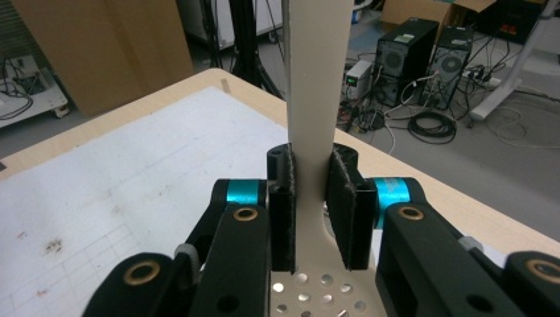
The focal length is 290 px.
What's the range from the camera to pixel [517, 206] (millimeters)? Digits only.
1093

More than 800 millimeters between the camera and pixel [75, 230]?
no

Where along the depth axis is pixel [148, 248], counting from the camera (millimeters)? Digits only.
318

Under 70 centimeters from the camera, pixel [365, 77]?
no

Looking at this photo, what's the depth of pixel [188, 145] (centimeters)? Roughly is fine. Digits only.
45

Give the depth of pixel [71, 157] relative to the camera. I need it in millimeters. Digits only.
441

